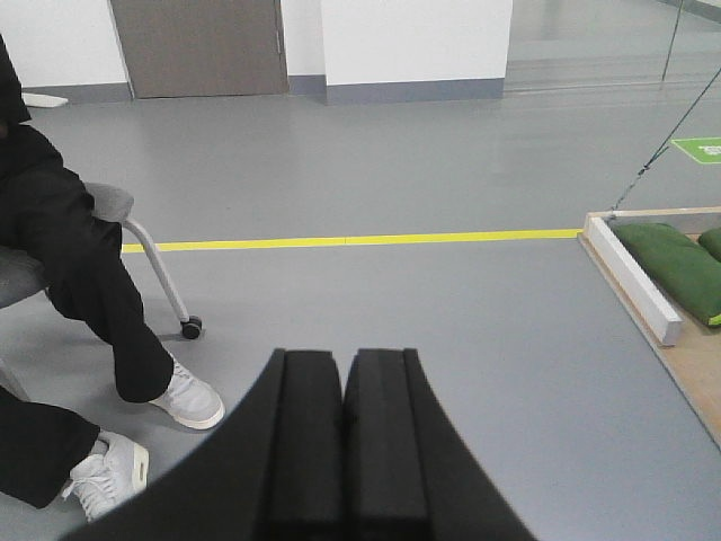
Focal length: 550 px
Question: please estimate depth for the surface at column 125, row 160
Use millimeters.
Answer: 2535 millimeters

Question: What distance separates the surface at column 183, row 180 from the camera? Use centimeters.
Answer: 232.5 centimeters

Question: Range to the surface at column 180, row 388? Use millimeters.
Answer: 1223 millimeters

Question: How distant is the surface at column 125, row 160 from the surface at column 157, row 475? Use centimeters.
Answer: 175.9 centimeters

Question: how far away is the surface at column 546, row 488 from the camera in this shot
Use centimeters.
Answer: 106.5 centimeters

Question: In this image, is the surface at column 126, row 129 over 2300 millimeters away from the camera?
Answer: yes

